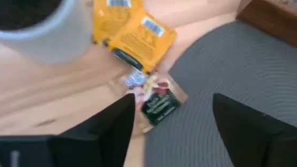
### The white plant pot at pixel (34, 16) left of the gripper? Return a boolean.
true

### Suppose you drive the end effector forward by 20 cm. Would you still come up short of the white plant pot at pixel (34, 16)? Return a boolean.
false

